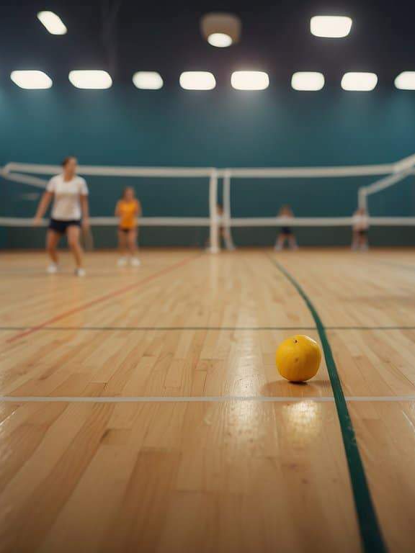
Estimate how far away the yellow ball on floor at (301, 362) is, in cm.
195.7
